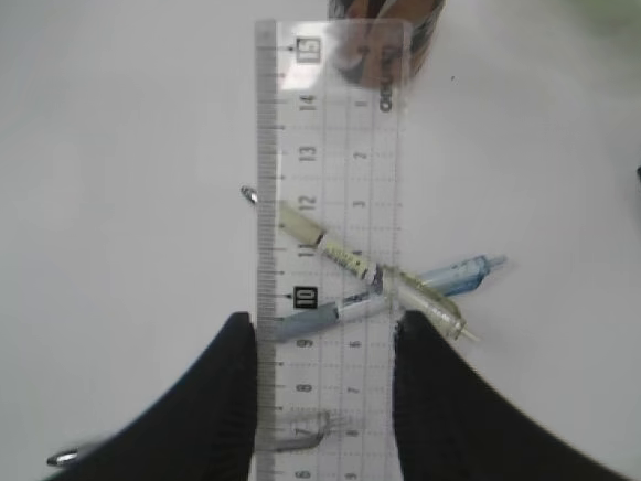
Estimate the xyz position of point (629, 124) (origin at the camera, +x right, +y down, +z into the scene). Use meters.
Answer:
(0.179, -0.068, 0.311)

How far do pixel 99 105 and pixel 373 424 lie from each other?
0.893 feet

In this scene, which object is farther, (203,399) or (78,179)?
(78,179)

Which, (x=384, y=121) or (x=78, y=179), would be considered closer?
(x=384, y=121)

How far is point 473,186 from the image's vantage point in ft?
1.00

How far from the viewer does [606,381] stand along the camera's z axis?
28.3 cm

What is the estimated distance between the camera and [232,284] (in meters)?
0.29

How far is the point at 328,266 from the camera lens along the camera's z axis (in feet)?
0.35

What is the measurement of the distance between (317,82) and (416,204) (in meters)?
0.20

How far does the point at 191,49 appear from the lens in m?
0.32

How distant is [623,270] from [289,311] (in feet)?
0.83

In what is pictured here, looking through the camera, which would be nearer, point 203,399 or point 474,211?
point 203,399

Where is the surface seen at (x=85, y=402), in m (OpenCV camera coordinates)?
(-0.120, 0.082, 0.285)

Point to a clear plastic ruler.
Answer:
(328, 180)

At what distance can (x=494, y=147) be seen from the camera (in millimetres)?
308

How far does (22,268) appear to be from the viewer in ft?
0.98

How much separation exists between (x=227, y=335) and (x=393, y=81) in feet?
0.19

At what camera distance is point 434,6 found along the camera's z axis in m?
0.24
